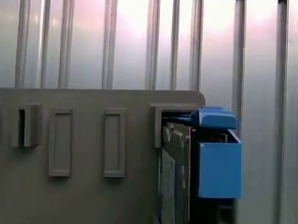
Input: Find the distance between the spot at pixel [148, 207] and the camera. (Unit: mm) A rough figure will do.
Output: 322
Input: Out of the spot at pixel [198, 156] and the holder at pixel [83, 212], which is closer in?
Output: spot at pixel [198, 156]
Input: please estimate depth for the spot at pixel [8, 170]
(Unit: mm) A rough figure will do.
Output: 318
